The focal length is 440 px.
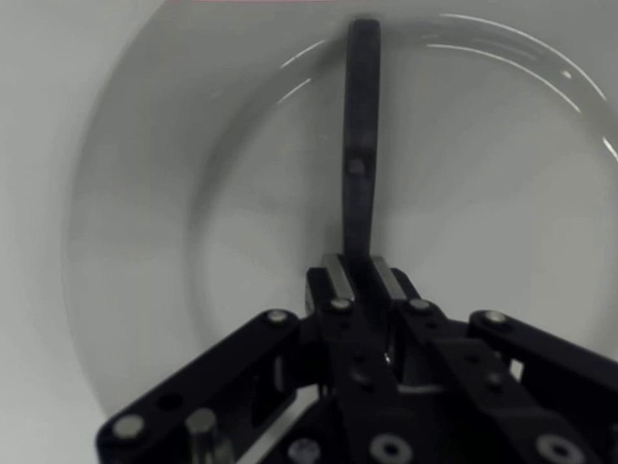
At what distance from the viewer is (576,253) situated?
181mm

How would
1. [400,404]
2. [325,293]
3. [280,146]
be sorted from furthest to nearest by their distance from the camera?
[280,146], [325,293], [400,404]

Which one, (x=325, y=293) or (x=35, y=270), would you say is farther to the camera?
(x=35, y=270)

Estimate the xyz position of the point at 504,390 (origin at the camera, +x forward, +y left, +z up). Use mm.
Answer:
(89, -37, -30)

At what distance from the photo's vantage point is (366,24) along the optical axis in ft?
0.484

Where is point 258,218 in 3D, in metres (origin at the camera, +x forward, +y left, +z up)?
(0.165, 0.019, 0.005)

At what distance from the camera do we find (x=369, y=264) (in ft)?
0.535

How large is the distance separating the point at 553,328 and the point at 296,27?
0.152 metres

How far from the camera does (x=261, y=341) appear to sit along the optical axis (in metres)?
0.108

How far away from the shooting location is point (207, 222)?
16.2 centimetres

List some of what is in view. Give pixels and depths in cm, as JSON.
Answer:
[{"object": "fork", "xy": [361, 116], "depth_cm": 14.9}]

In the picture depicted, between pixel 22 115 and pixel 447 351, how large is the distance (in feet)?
0.526

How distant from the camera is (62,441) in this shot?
0.574 feet

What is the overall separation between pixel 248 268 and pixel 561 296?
0.123m

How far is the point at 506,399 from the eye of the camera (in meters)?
0.086

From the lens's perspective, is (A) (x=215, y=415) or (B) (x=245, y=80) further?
(B) (x=245, y=80)

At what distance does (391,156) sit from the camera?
0.547 feet

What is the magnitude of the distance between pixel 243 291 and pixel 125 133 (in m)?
0.071
